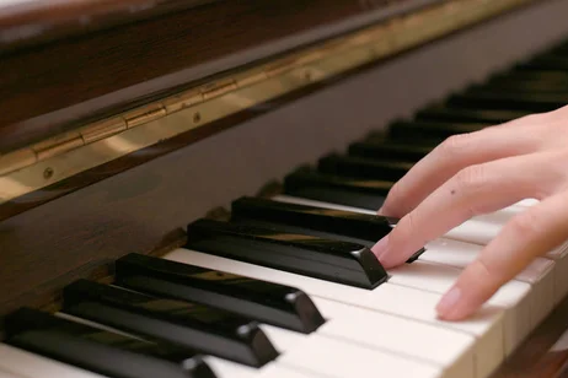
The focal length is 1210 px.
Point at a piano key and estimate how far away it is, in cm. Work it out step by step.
Pixel: (379, 303)
Endpoints: (167, 254), (502, 338)
Size in pixels = √((502 - 167)² + (338 - 254)²) = 345 px
Real size ≈ 13.4 cm
Depth = focal length · real size / size in pixels = 1210 · 13.4 / 345 = 47.0 cm
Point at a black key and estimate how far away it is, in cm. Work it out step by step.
Pixel: (170, 322)
Endpoints: (64, 292), (276, 351)
Size in pixels = √((276 - 64)² + (351 - 292)²) = 220 px
Real size ≈ 8.3 cm
Depth = focal length · real size / size in pixels = 1210 · 8.3 / 220 = 45.6 cm
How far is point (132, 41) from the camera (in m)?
0.494
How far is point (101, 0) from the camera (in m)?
0.471
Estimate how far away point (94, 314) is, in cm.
48.0
